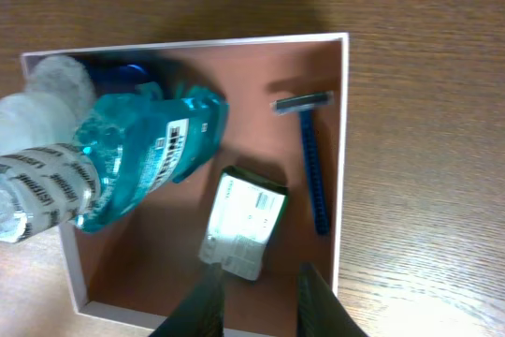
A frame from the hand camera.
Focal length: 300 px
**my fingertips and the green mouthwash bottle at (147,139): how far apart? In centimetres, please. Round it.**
9 centimetres

